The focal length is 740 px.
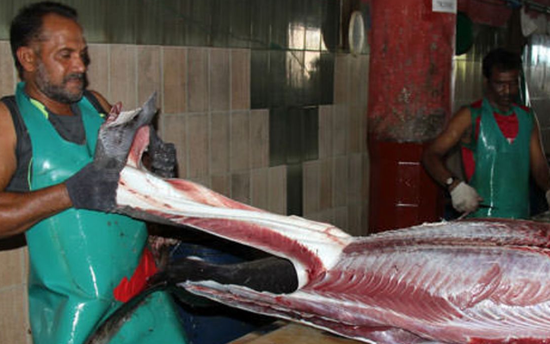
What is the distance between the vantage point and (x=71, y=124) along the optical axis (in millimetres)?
2661

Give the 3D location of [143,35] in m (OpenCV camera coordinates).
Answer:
(-0.78, -0.80, 4.42)

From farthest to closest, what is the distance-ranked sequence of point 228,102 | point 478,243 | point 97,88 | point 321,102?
point 321,102
point 228,102
point 97,88
point 478,243

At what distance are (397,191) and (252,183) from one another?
128 cm

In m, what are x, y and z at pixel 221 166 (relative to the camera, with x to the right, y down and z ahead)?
(-0.36, -0.04, 5.05)

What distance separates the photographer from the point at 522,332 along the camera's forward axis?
1860 millimetres

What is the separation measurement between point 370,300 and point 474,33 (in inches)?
272

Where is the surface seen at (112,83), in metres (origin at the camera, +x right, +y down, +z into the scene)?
(-0.91, -0.50, 4.22)

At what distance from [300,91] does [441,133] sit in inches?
51.3

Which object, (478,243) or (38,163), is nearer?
(478,243)

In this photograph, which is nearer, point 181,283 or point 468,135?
point 181,283

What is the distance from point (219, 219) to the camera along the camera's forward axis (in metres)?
2.05

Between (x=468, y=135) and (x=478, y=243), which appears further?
(x=468, y=135)

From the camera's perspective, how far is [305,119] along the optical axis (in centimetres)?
593

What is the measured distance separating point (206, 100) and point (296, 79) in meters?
1.11

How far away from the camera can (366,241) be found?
218 centimetres

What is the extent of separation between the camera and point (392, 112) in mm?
5802

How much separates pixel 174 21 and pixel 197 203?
2760mm

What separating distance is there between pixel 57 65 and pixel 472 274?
1587mm

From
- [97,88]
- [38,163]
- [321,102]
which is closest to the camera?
[38,163]

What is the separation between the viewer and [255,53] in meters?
5.35

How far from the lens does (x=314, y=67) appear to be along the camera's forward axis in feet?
19.8

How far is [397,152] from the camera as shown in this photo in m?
5.81
